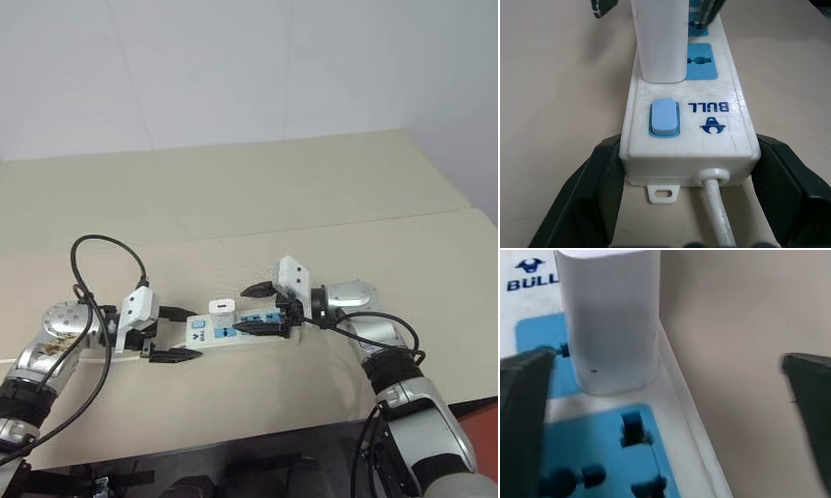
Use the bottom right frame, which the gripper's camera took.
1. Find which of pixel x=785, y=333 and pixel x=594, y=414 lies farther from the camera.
pixel x=785, y=333
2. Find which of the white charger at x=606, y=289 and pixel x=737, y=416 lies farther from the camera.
pixel x=737, y=416
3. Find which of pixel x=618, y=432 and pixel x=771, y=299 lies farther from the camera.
pixel x=771, y=299
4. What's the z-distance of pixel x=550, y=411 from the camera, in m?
0.113 m
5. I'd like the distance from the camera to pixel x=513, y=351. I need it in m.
0.126 m
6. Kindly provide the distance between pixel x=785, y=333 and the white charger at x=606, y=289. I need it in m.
0.101 m
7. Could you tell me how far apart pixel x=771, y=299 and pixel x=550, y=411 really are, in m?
0.116 m
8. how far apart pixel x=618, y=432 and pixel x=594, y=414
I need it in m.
0.008 m
